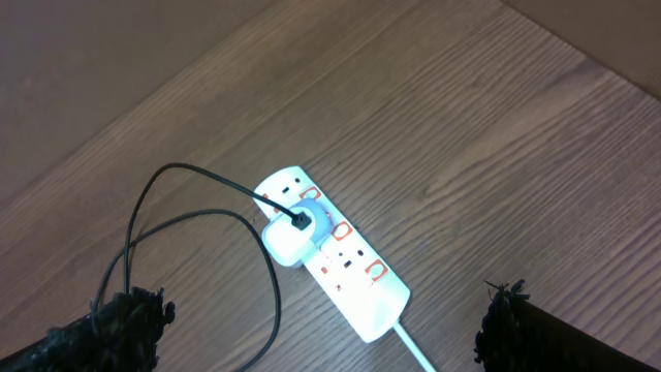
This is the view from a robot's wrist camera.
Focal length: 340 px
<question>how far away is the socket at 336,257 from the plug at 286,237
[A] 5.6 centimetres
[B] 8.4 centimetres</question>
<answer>[A]</answer>
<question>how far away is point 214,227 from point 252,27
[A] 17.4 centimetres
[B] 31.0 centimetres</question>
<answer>[B]</answer>
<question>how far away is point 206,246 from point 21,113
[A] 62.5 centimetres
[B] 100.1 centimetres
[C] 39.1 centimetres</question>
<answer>[C]</answer>
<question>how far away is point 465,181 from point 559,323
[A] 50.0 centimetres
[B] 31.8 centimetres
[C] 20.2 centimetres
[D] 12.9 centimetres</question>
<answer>[B]</answer>
